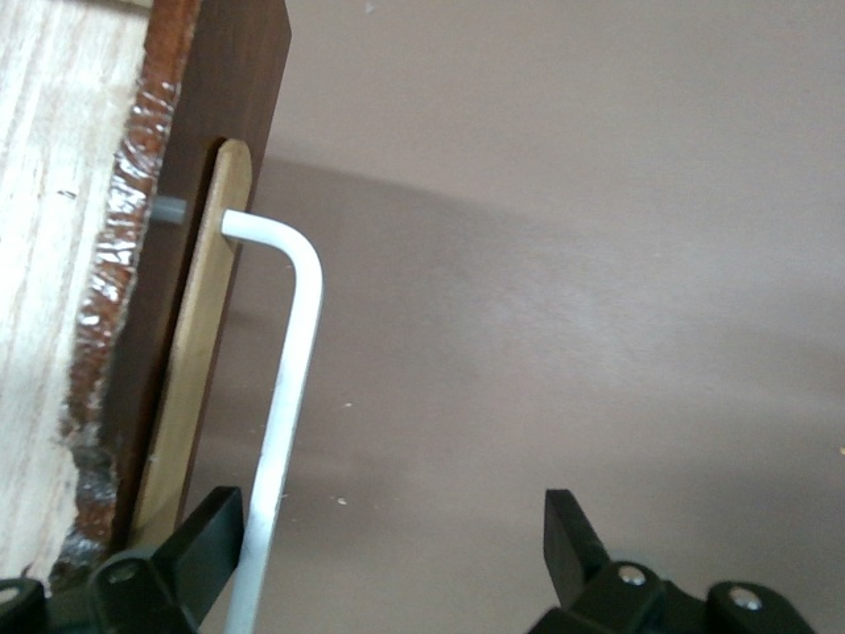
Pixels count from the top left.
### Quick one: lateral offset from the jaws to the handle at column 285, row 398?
0.03 m left

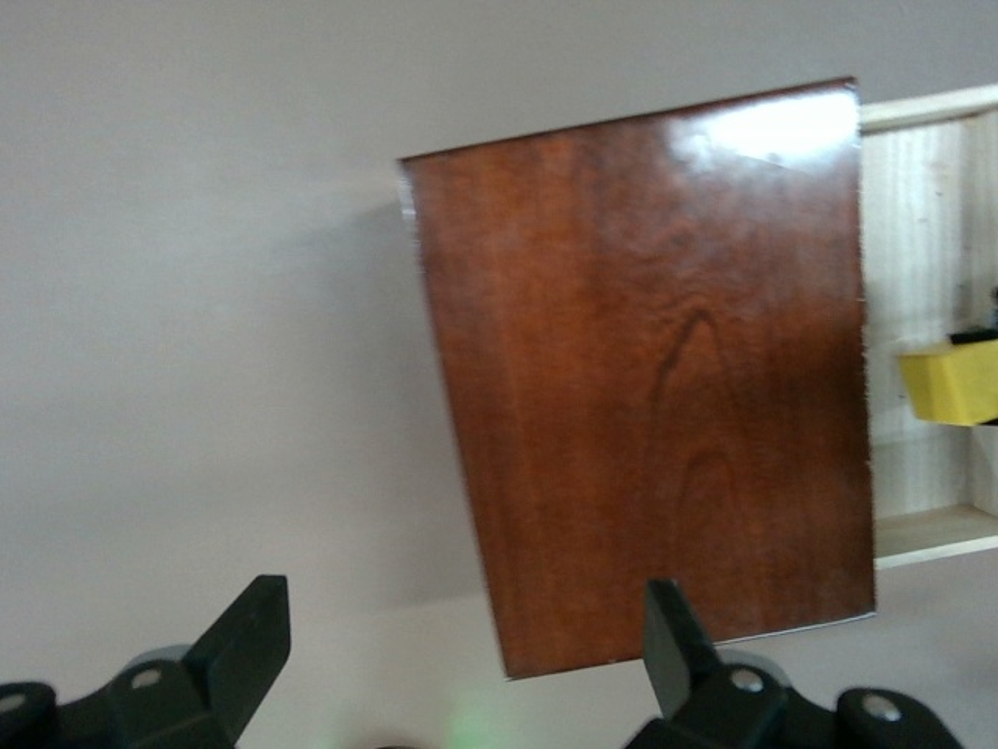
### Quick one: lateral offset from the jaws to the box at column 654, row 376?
0.10 m right

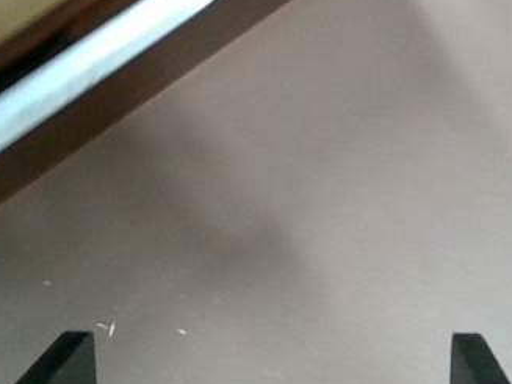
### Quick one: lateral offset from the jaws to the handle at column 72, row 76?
0.05 m left

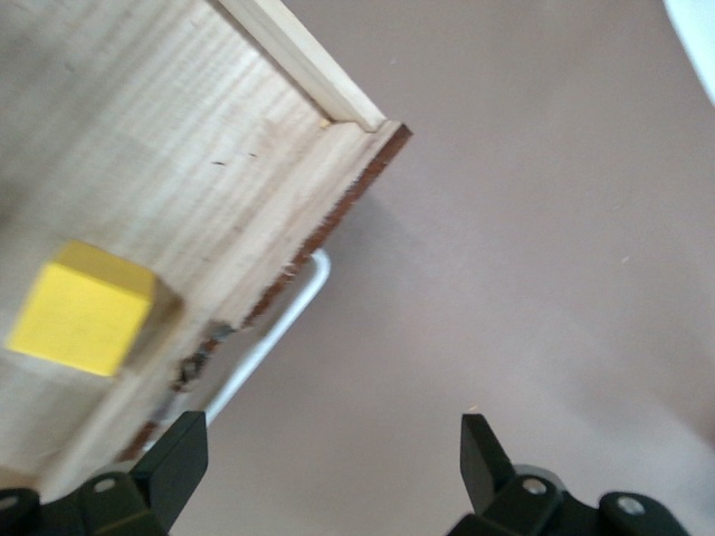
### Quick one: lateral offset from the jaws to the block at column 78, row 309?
0.13 m left

